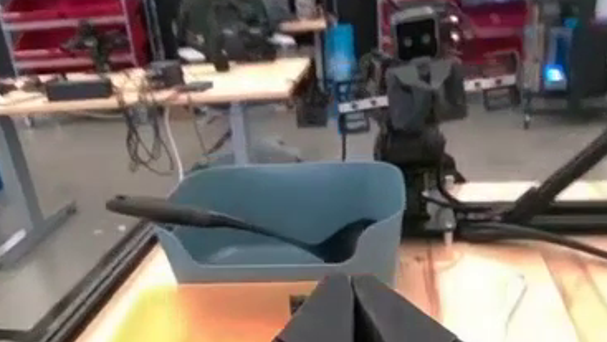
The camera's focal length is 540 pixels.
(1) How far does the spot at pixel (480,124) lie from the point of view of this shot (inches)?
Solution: 141.7 in.
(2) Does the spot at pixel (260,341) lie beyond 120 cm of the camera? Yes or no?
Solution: No.
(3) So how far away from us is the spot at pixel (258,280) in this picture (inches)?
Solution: 20.9 in.
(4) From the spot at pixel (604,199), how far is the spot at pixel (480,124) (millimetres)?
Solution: 2989 mm.
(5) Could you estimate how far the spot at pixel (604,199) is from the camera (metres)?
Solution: 0.730 m.
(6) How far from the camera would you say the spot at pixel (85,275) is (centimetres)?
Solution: 231.7 cm.
